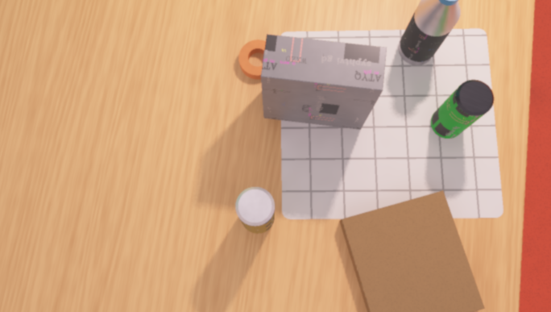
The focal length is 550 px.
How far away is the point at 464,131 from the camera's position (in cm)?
89.7

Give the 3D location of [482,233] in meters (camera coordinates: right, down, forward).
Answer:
(0.322, 0.120, 0.862)

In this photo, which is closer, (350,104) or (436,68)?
(350,104)

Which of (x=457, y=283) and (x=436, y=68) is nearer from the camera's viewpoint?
(x=457, y=283)

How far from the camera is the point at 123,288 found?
2.763ft

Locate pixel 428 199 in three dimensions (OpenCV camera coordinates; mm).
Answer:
(232, 66, 843)

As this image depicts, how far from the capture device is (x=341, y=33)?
0.935 m

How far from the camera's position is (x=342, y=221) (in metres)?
0.835

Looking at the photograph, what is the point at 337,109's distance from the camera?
80.9 cm

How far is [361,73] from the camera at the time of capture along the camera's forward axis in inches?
28.28

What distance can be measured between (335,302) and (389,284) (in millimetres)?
87

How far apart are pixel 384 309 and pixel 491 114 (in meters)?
0.361

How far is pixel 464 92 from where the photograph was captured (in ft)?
2.529

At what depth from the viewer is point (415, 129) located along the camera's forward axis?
89.8 cm

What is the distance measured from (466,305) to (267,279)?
296 mm

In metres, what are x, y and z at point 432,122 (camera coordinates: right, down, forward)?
(0.250, -0.053, 0.887)

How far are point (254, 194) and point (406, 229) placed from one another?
0.824 ft

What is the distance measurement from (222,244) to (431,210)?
0.324 meters

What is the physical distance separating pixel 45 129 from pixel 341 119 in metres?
0.483

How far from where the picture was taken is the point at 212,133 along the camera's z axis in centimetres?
89.7
